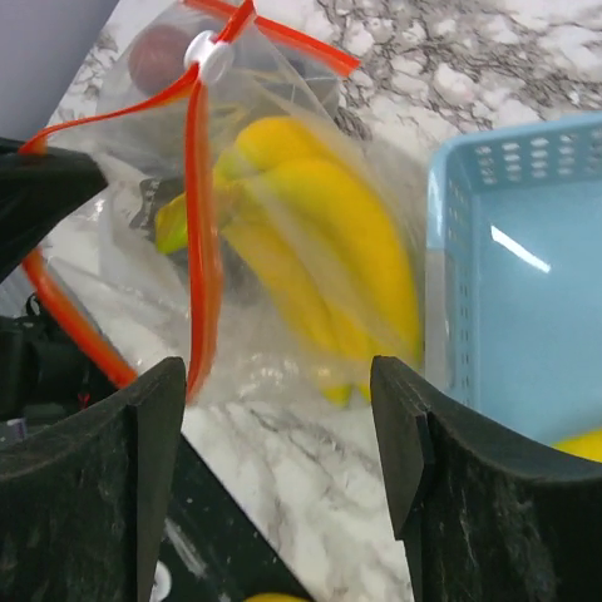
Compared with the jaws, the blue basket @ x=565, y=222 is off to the right.
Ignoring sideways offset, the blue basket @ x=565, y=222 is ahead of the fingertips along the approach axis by 0.16 m.
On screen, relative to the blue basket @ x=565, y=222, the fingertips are lower.
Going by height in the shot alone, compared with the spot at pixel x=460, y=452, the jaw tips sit higher.
